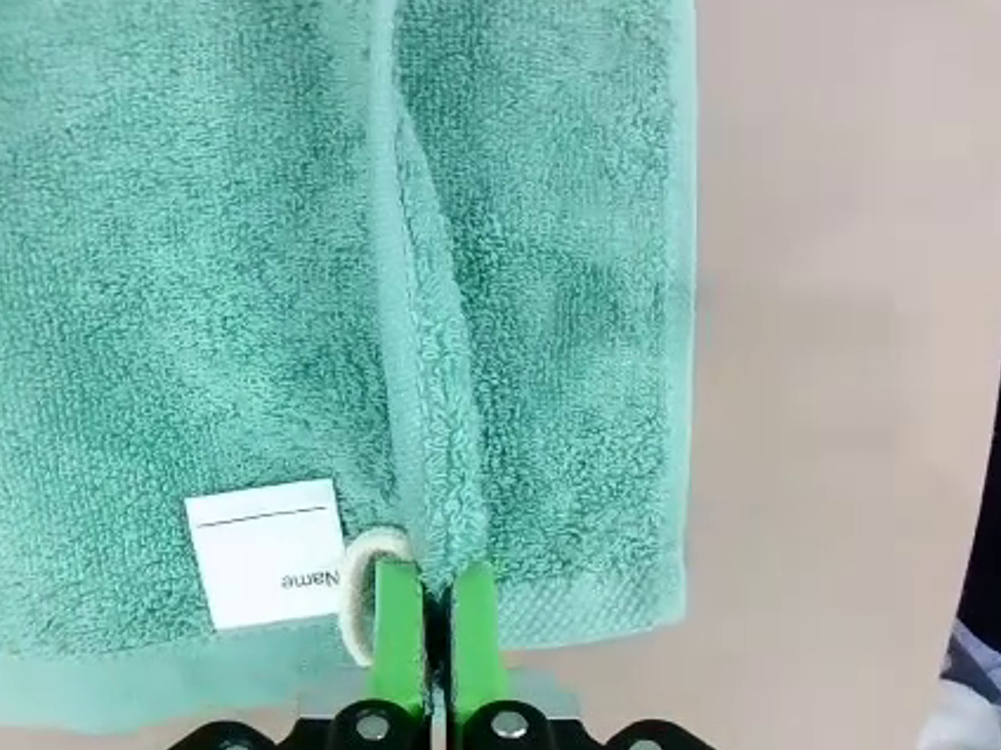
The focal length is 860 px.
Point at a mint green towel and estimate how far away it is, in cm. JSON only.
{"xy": [275, 133], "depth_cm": 17.5}
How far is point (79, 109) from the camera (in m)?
0.169
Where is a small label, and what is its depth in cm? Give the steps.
Location: (265, 541)
Edges: (199, 565), (340, 544)
Size in the image = √((340 − 199)² + (565 − 544)²) = 143 px
Actual size ≈ 3.4 cm
Distance = focal length × actual size / size in the image = 860 × 3.4 / 143 = 20.4 cm
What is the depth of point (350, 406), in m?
0.191
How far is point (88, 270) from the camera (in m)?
0.177
